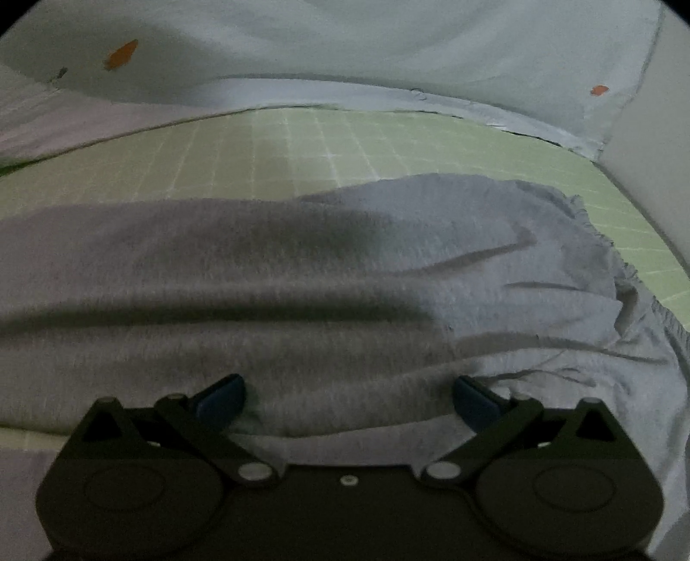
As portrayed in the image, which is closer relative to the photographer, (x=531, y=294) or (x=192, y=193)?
(x=531, y=294)

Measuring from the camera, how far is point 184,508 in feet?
0.133

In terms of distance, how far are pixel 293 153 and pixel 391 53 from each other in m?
0.222

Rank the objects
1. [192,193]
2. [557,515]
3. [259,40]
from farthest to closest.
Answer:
[259,40] > [192,193] > [557,515]

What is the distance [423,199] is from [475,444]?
22.1 centimetres

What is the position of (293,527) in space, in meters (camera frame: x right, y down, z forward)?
(-0.010, 0.036, 0.041)

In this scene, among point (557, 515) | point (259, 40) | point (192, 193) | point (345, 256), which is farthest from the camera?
point (259, 40)

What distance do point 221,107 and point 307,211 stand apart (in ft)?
0.882

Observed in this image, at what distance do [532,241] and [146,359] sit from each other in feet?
0.960

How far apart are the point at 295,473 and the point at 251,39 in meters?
0.436

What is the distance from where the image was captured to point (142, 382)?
5.29 inches

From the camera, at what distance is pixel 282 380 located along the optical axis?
133 mm

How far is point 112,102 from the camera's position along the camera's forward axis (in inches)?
11.20

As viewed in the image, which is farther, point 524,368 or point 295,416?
point 524,368

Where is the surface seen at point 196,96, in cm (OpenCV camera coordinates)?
(-20.8, -26.5, 32.5)

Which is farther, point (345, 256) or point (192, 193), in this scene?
point (192, 193)

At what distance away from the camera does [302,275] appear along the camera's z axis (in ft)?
0.600

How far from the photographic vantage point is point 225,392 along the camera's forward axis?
0.354 ft

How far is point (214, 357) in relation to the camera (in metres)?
0.138

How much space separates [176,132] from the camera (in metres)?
0.303

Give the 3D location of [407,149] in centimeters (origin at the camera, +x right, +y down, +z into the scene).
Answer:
(5.9, -16.4, 32.6)

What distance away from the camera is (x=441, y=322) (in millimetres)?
177

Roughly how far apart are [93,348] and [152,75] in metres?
0.367
